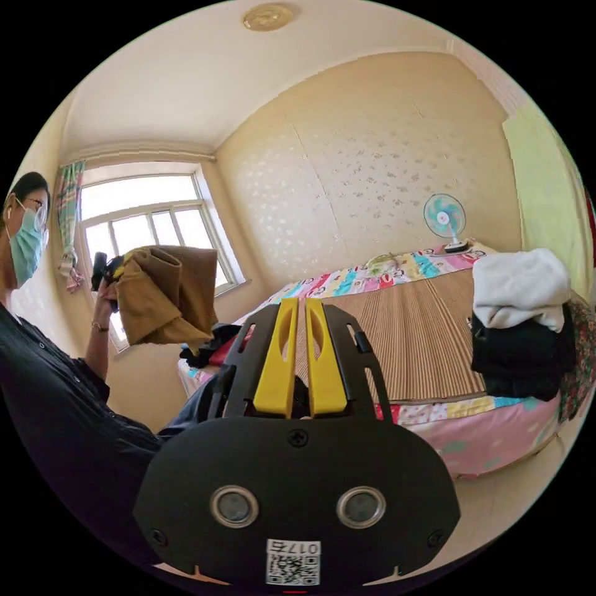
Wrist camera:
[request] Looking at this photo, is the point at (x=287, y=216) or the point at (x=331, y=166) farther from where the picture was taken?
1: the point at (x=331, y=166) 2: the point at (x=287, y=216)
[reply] 2
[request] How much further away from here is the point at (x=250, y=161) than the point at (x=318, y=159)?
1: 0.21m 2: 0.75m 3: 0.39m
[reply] 3
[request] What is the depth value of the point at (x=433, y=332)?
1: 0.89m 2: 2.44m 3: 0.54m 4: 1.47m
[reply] 3
